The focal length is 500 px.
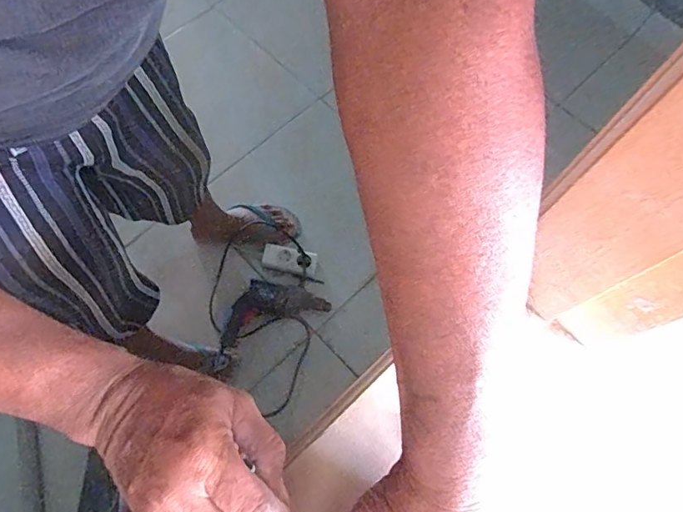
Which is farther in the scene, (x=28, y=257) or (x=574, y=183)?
(x=28, y=257)

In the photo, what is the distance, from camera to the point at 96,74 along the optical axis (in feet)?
1.109

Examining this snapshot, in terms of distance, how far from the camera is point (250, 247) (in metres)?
1.273

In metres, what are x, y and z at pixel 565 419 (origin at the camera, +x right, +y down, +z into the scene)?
(0.594, 0.439, 1.396)

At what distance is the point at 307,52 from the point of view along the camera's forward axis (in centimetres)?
157.1

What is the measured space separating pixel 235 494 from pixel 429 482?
0.103 meters

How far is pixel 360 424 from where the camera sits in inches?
14.22

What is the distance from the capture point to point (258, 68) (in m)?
1.566

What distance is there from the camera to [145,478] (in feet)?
0.879

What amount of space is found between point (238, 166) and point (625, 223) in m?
1.265

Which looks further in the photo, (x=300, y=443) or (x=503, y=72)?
(x=300, y=443)

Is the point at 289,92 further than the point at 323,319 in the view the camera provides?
Yes

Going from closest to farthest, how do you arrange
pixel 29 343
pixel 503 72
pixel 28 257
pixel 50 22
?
pixel 503 72 → pixel 50 22 → pixel 29 343 → pixel 28 257

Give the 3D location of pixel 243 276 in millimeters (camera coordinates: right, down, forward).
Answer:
(-255, 52, 1263)

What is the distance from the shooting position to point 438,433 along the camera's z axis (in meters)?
0.233

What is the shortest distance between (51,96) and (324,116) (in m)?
1.212

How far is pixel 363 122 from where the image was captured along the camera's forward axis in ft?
0.724

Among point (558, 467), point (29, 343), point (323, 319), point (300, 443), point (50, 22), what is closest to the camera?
point (50, 22)

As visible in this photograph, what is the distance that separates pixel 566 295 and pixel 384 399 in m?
0.144

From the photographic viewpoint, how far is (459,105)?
0.645ft

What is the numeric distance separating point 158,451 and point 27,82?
24.0 cm

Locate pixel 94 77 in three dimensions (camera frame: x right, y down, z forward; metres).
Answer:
(-0.176, -0.127, 0.341)

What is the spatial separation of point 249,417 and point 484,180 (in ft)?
0.665
